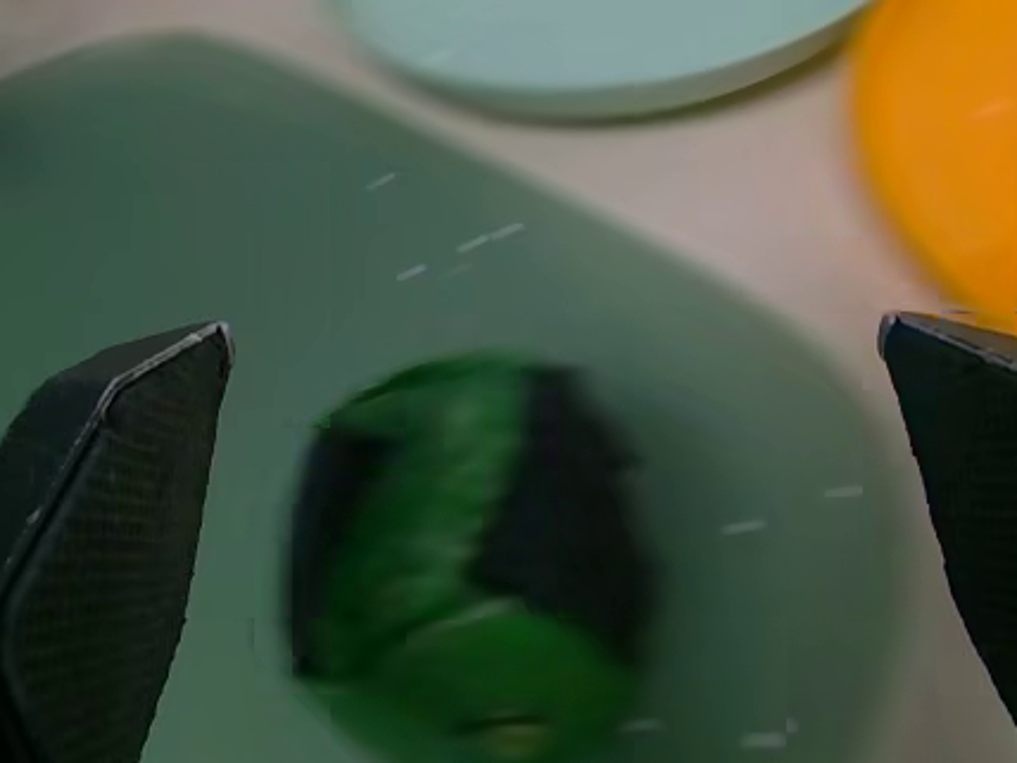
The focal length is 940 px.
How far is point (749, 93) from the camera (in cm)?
25.7
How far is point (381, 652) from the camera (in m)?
0.119
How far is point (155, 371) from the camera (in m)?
0.080
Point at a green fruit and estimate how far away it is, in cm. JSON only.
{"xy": [471, 564], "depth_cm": 11.9}
